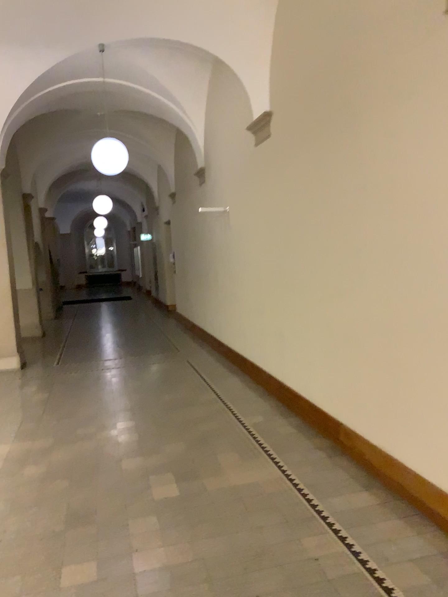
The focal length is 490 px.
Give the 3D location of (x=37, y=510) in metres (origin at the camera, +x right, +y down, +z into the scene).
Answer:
(-1.31, 1.55, 3.50)

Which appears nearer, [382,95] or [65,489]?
[382,95]

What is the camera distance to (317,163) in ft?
14.4

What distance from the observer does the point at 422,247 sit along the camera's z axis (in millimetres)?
3119

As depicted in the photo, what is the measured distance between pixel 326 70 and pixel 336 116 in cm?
44

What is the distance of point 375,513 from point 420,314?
133cm

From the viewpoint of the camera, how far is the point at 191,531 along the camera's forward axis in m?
3.14

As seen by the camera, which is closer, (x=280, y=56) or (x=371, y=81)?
(x=371, y=81)

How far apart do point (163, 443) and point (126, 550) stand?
165 cm

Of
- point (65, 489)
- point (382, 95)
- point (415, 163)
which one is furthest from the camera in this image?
point (65, 489)

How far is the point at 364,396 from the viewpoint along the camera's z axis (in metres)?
3.93

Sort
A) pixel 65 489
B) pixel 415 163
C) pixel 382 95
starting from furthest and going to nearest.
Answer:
pixel 65 489
pixel 382 95
pixel 415 163

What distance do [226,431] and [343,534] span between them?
1937 mm

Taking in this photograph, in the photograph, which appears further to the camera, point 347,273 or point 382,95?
point 347,273

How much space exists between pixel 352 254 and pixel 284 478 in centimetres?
183

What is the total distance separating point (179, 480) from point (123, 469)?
1.78ft

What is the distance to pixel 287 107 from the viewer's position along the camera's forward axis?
15.9 feet

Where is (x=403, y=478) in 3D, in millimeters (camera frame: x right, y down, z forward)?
(1235, 1273, 3381)

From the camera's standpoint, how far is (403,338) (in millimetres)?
3369

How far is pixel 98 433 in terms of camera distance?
193 inches

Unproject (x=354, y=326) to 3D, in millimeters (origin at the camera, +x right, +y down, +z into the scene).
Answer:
(1065, 279, 4000)

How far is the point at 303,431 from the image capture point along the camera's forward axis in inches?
191

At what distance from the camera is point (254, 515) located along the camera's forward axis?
331cm
